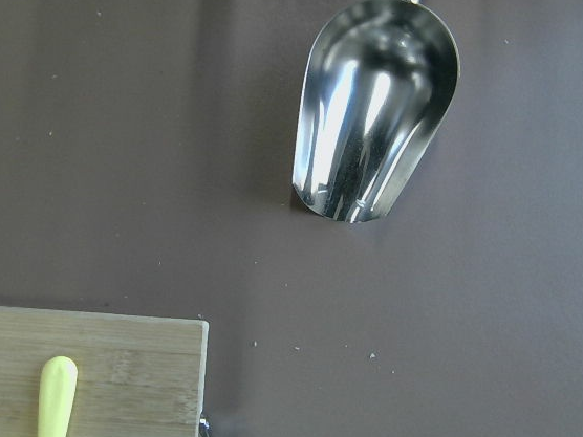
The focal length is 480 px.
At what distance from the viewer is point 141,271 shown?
339 mm

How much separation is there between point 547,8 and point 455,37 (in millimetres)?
72

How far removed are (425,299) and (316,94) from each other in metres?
0.159

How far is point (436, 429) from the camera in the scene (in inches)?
13.18

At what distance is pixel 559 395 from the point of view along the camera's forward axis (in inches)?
13.28

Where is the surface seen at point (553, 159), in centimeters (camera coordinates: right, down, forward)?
(18.7, -4.2, 34.8)

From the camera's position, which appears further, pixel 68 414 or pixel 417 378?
pixel 417 378

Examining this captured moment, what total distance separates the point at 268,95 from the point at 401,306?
6.95 inches

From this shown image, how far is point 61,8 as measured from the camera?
1.153ft

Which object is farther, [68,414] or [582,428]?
[582,428]

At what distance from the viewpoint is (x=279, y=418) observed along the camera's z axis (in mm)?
334

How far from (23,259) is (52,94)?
120 millimetres

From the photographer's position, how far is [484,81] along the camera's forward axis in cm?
35.2

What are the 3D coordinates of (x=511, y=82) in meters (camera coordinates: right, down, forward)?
(0.159, -0.099, 0.352)

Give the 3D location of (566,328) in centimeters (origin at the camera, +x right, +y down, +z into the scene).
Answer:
(19.0, 7.6, 34.1)

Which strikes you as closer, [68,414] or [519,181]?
[68,414]

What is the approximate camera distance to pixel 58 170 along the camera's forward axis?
0.343 meters

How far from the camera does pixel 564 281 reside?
343mm

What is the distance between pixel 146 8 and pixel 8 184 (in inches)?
6.39

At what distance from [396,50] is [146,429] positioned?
0.298 m

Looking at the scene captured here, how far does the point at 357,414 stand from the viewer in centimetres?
33.5
